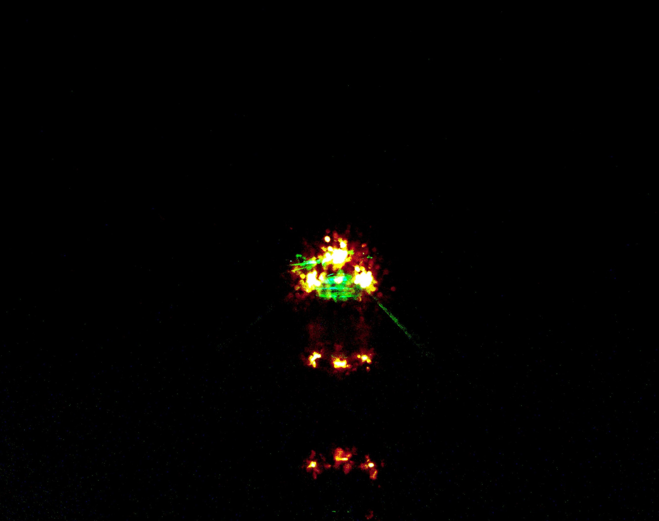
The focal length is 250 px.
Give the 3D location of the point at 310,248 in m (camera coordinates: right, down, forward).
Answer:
(-0.71, -0.31, 7.39)

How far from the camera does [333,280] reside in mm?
7348

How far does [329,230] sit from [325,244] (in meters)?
0.41

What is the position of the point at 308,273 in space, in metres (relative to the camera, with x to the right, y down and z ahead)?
(-0.77, 0.44, 7.42)

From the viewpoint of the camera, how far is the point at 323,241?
24.3 ft

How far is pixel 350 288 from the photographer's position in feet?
23.9

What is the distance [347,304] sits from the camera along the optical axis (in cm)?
737

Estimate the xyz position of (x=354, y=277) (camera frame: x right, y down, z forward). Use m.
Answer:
(0.61, 0.53, 7.35)

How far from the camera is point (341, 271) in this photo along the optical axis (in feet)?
24.1

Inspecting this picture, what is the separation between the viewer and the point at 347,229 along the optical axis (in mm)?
7388

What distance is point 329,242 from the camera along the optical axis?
7.37 meters

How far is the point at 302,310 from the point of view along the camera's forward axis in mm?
7510

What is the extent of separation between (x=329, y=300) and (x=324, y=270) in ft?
2.87

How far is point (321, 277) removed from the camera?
24.1 feet
